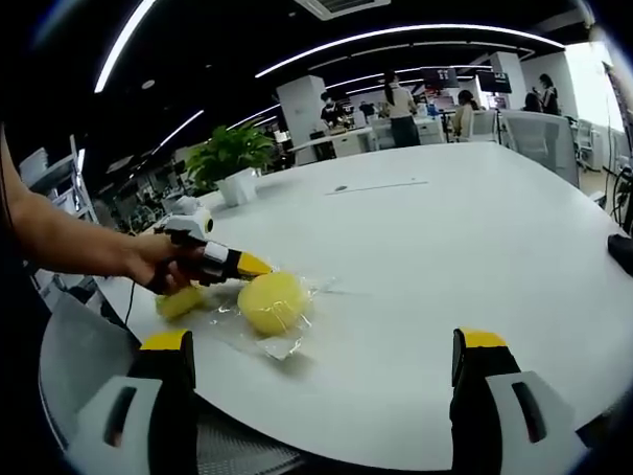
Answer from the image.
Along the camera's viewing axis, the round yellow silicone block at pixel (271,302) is 0.227 m out.
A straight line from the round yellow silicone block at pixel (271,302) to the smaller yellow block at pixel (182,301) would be 0.200 m long.
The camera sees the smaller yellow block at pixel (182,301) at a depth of 0.310 m.
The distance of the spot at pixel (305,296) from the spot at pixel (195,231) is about 0.182 m.
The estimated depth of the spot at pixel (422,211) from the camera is 0.390 m.
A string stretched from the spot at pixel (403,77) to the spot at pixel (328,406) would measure 6.707 m.
